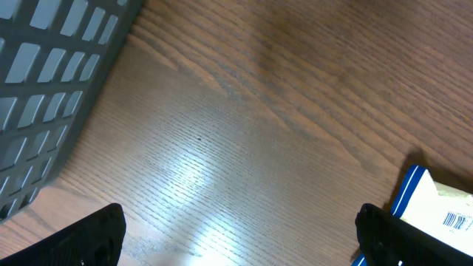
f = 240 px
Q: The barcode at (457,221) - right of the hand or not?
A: yes
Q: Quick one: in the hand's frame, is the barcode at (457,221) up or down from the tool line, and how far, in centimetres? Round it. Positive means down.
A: 13
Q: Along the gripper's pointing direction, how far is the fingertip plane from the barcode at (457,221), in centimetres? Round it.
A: 12
